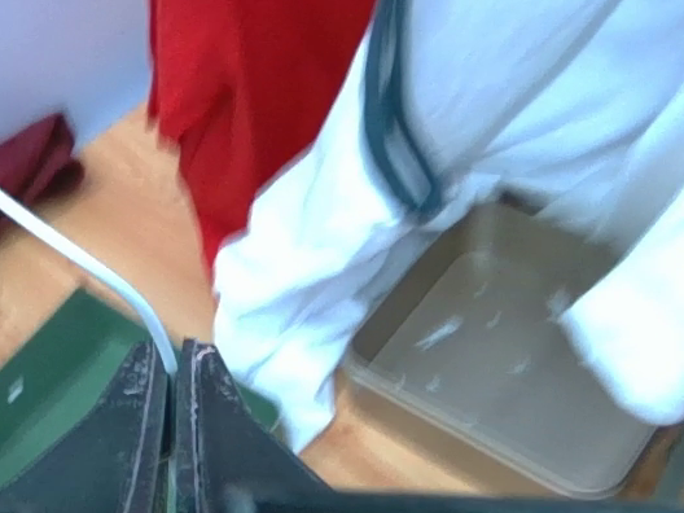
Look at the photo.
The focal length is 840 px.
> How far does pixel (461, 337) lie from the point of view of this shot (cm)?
Its depth is about 64.7 cm.
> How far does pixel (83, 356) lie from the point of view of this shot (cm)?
Its depth is about 65.2 cm.
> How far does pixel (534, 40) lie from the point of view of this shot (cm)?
Its depth is about 51.6 cm.
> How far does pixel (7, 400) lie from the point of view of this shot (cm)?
Its depth is about 60.4 cm.
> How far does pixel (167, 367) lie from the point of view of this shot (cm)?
Its depth is about 12.3 cm.
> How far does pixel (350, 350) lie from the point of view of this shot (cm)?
Its depth is about 58.8 cm.
